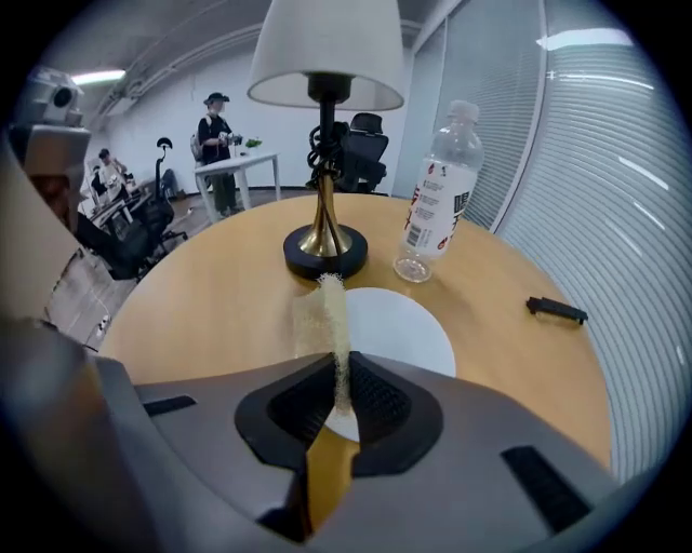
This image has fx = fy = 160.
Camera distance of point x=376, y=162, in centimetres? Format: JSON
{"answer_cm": 16.6}
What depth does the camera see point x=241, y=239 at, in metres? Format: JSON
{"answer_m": 0.281}
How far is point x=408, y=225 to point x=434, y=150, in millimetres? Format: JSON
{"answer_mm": 91}
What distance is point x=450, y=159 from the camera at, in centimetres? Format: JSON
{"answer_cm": 12.3}
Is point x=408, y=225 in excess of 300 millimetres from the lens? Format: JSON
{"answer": false}
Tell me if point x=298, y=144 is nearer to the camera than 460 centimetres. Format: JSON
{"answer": true}
